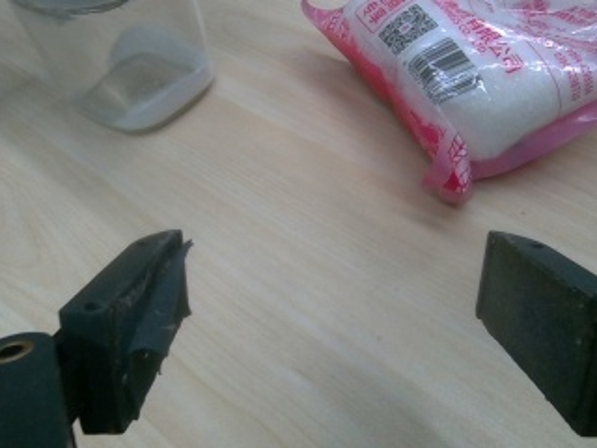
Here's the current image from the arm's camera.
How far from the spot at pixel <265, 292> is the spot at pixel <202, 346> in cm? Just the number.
3.1
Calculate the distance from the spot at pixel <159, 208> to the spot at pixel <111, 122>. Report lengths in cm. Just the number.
7.4
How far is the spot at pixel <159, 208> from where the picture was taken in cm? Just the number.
18.9
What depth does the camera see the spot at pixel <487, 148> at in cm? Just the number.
16.3
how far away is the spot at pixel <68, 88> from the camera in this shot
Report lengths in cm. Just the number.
24.6
